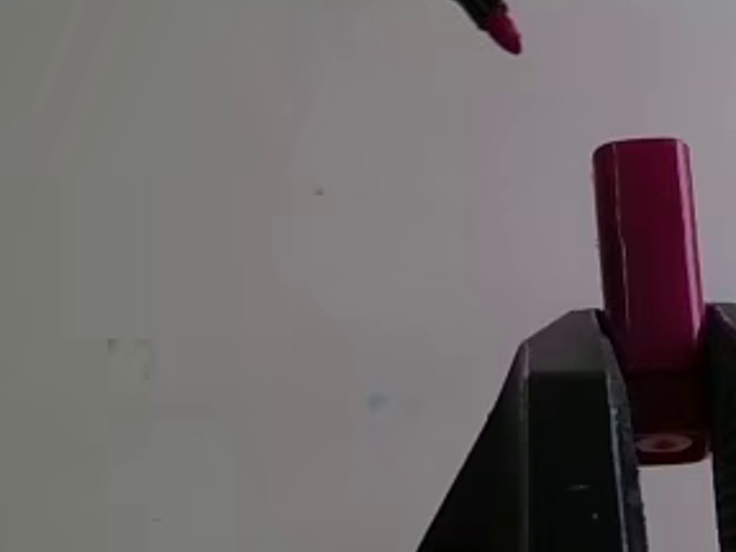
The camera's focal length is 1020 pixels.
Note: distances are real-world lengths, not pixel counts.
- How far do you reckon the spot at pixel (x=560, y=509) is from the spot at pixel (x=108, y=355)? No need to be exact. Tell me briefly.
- About 157 millimetres, straight-line.
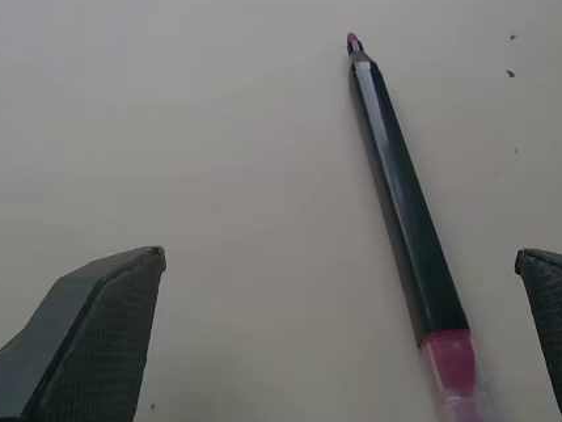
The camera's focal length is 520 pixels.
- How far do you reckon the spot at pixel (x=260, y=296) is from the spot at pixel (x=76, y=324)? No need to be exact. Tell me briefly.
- About 57 millimetres, straight-line.
